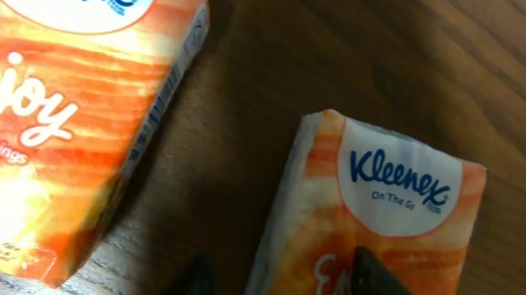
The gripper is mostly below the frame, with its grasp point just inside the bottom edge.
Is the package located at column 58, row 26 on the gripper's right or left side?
Left.
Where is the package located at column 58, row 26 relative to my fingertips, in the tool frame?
Left: 45 mm; up: 61 mm; forward: 9 mm.
